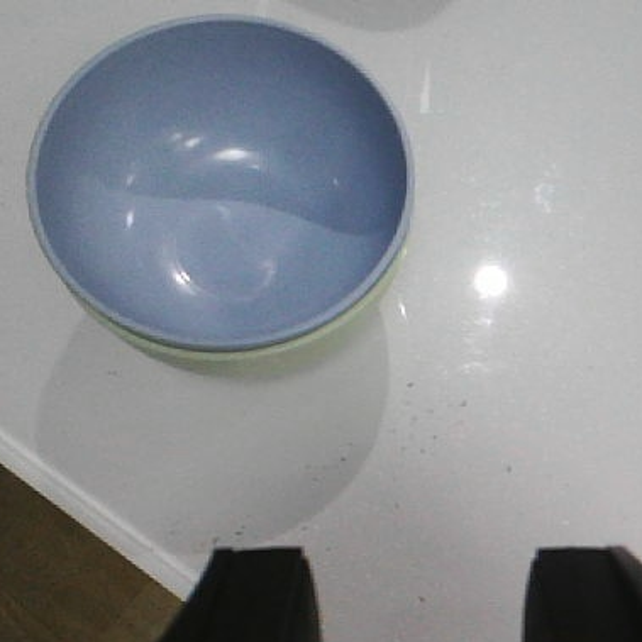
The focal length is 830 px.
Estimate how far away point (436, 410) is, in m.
0.341
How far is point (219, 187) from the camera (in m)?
0.355
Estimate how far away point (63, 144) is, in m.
0.306
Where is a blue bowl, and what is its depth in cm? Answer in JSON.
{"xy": [221, 170], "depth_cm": 35.5}
